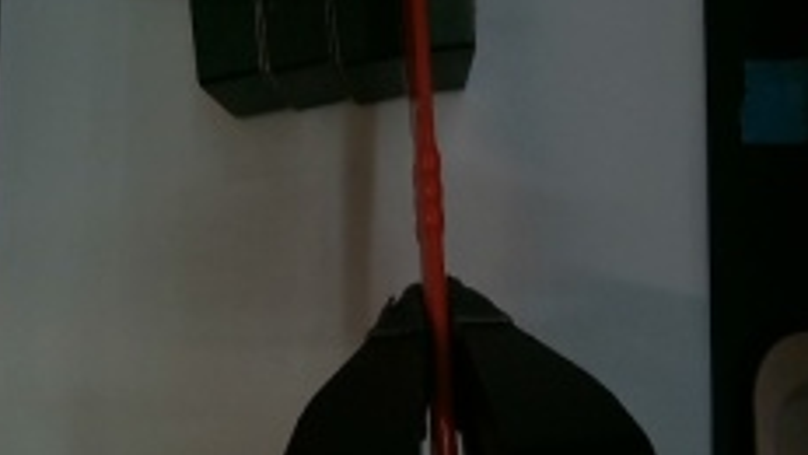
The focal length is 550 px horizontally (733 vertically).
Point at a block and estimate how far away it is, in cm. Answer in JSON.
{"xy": [229, 68], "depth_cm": 16.5}
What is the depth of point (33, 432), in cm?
20.6
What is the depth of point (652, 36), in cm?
20.6
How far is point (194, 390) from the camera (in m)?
0.20
